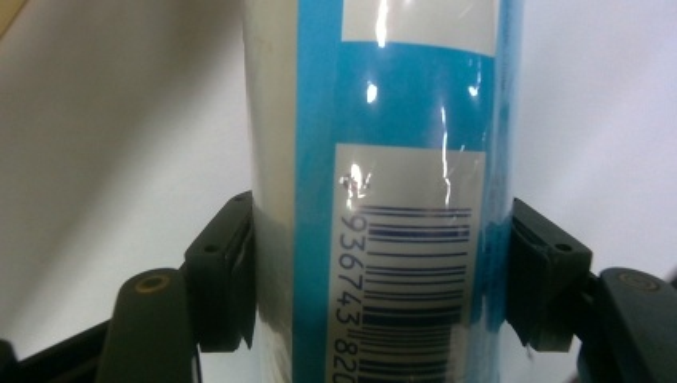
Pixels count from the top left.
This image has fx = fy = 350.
What is the Euclidean distance between the spot at (178, 55) and the tube located at (399, 160)? Answer in a sentence.
The distance from the spot at (178, 55) to the tube located at (399, 160) is 0.094 meters.
How much extra depth does the spot at (90, 29) have over the tube located at (399, 160)? Answer in a sentence.
Along the optical axis, the spot at (90, 29) is offset behind the tube located at (399, 160) by 0.058 meters.
Of the spot at (134, 299) and the spot at (200, 107), which has the smaller depth? Answer in a sentence.
Between the spot at (134, 299) and the spot at (200, 107), the one closer to the camera is the spot at (134, 299).
Which is closer to the camera if you compare the spot at (178, 55) and the spot at (626, 304)? Answer in a sentence.
The spot at (178, 55) and the spot at (626, 304) differ in depth, and the closer of them is the spot at (626, 304).
What depth would a depth sensor at the camera report for the spot at (173, 26)? Answer in a sentence.
The estimated depth of the spot at (173, 26) from the camera is 0.109 meters.
does the spot at (66, 43) sit further than 0.05 meters away from the lens
Yes.
